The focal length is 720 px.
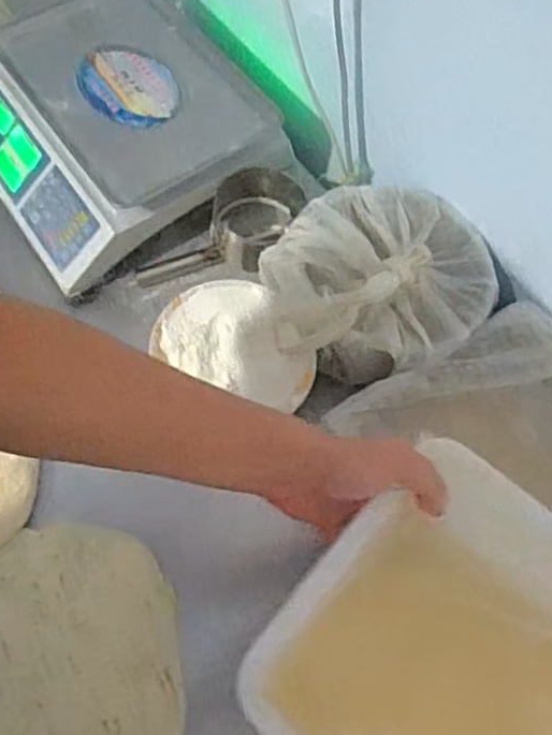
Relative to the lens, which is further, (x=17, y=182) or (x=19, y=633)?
(x=17, y=182)

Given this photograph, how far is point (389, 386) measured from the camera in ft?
2.358

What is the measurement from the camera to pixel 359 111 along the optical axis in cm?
89.1

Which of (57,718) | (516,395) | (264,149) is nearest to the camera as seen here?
(57,718)

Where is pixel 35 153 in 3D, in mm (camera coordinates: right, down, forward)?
(-291, -260, 827)

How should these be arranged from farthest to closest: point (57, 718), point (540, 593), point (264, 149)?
point (264, 149), point (57, 718), point (540, 593)

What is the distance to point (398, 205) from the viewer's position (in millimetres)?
779

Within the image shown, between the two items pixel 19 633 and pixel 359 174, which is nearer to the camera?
pixel 19 633

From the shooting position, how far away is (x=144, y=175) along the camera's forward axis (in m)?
0.799

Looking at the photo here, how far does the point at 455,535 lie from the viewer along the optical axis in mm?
542

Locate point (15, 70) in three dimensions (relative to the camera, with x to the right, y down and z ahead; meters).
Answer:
(-0.324, -0.372, 0.834)

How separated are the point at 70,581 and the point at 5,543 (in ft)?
0.243

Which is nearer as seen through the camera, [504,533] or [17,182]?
[504,533]

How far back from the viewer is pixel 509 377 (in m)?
0.736

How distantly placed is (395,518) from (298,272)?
29.5 cm

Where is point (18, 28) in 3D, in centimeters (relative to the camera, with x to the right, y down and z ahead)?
(-32.9, -43.6, 85.2)

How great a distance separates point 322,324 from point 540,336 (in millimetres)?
211

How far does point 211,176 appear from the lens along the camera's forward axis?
809mm

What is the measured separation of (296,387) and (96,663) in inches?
12.44

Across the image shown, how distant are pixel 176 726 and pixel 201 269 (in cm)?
46.9

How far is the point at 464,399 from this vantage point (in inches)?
28.50

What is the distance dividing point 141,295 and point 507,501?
470 millimetres

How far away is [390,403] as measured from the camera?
71.9 cm
